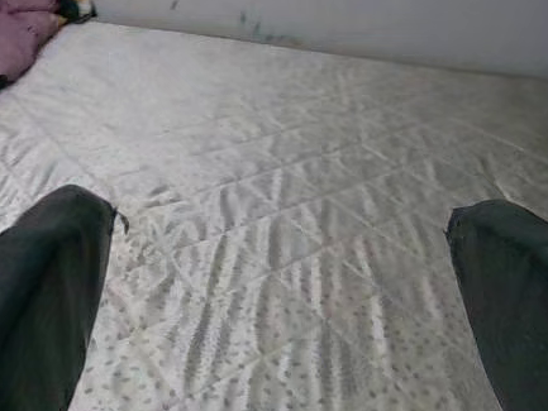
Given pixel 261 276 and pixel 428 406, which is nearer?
pixel 428 406

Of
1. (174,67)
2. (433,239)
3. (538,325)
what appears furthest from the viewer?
(174,67)

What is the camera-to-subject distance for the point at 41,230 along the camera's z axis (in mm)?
74

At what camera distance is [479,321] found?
3.83 inches

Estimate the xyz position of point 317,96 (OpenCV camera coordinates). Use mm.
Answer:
(90, -234, 1117)

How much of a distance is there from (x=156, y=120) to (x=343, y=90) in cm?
44.8

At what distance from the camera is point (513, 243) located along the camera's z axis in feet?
0.276

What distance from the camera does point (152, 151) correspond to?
0.855m

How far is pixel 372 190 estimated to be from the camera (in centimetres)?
84.8

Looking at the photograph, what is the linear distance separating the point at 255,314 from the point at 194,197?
0.769ft

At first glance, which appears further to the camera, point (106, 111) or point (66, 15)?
point (66, 15)

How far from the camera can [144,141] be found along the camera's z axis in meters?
0.879

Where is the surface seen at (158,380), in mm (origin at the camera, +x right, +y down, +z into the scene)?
(-115, 173, 512)

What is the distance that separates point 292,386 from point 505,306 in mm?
474

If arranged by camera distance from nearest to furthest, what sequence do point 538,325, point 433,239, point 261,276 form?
point 538,325
point 261,276
point 433,239

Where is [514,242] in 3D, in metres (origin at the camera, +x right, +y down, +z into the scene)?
(0.038, 0.006, 0.084)

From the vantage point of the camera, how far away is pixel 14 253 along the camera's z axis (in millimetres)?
68

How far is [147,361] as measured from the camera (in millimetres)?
527

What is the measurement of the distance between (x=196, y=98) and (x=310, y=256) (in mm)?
490

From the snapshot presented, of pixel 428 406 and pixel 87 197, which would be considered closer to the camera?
pixel 87 197

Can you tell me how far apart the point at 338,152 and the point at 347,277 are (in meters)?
0.320

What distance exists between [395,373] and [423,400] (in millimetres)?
37

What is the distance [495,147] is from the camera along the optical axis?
103.4 cm
